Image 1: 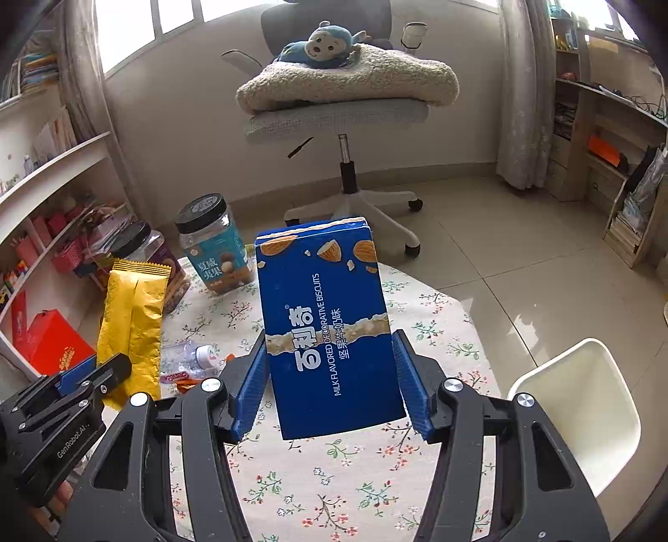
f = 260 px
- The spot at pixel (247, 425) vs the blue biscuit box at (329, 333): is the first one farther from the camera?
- no
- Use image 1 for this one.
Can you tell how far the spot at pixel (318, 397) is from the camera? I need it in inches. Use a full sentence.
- From where the picture was taken, the spot at pixel (318, 397) is about 3.8 inches away.
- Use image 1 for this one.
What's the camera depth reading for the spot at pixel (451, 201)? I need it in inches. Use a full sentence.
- The spot at pixel (451, 201) appears at a camera distance of 42.5 inches.
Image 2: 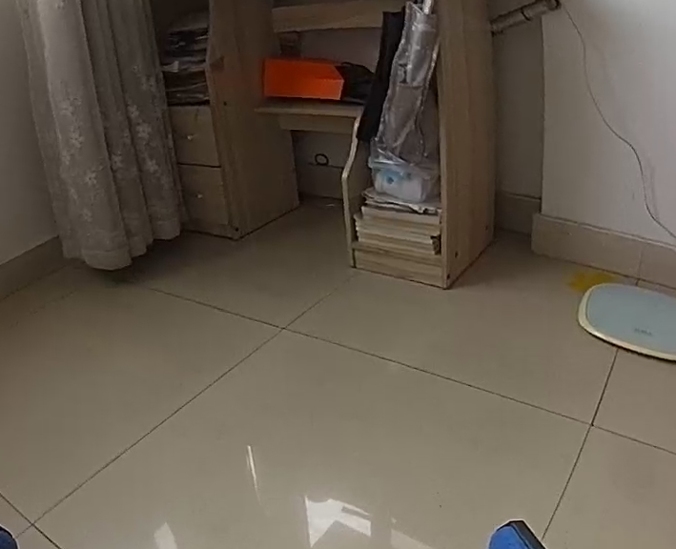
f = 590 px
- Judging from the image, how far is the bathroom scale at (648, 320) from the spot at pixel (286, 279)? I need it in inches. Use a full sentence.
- From the bathroom scale at (648, 320) to the spot at pixel (286, 279) it is 30.6 inches.
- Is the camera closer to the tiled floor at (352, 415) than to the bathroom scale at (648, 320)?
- yes
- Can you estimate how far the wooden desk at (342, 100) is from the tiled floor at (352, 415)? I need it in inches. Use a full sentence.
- The vector from the tiled floor at (352, 415) to the wooden desk at (342, 100) has a length of 33.0 inches.
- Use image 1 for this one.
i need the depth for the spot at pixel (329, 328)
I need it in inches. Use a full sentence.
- Measured from the camera, the spot at pixel (329, 328) is 4.1 inches away.
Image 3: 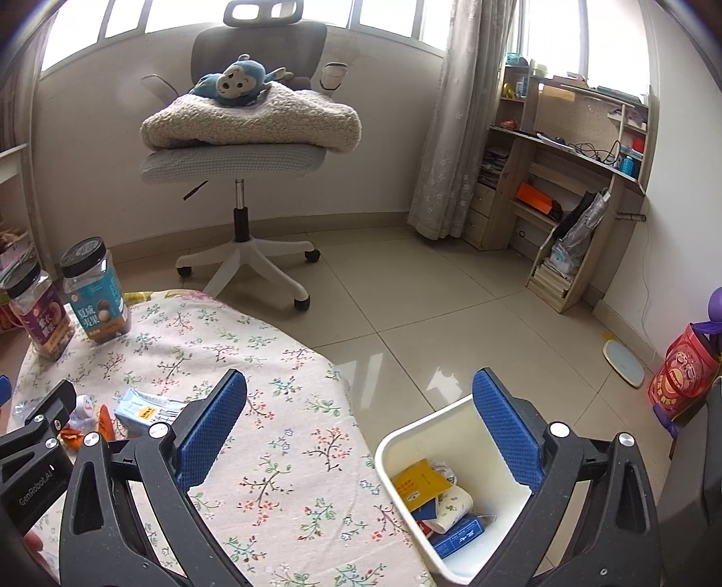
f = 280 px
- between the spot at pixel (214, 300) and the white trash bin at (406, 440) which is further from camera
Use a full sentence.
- Of the spot at pixel (214, 300) and the white trash bin at (406, 440), the one farther from the camera is the spot at pixel (214, 300).
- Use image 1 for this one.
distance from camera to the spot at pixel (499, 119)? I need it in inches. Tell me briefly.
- The spot at pixel (499, 119) sits 41.1 inches from the camera.
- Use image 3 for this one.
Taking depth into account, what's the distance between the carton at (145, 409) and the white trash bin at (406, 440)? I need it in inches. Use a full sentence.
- Between the carton at (145, 409) and the white trash bin at (406, 440), the distance is 12.9 inches.
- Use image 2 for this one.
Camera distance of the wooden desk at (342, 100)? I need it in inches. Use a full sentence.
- From the lens, the wooden desk at (342, 100) is about 55.7 inches away.
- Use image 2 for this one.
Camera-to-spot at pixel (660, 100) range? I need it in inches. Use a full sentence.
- The estimated depth of the spot at pixel (660, 100) from the camera is 41.4 inches.
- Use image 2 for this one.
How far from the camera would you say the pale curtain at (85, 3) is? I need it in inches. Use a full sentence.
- As far as I can tell, the pale curtain at (85, 3) is 43.3 inches from the camera.
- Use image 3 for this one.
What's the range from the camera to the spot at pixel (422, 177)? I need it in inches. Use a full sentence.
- Looking through the camera, the spot at pixel (422, 177) is about 51.1 inches away.
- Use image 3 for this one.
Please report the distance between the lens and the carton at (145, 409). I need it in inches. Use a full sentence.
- The range from the camera to the carton at (145, 409) is 9.3 inches.
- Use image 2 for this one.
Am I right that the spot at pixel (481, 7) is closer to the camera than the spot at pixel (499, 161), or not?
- yes
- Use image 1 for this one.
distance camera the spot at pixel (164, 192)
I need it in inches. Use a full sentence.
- In camera coordinates, the spot at pixel (164, 192) has a depth of 43.7 inches.
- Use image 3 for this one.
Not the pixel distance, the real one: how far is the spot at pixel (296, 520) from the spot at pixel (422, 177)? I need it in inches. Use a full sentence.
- Measured in 3D, the distance from the spot at pixel (296, 520) to the spot at pixel (422, 177) is 55.8 inches.
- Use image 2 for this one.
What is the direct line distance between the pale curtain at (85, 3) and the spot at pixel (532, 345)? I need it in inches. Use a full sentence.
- The spot at pixel (532, 345) lies at a distance from the pale curtain at (85, 3) of about 44.8 inches.
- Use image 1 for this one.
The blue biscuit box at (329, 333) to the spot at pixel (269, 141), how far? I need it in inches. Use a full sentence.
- The actual distance between the blue biscuit box at (329, 333) and the spot at pixel (269, 141) is close to 23.2 inches.
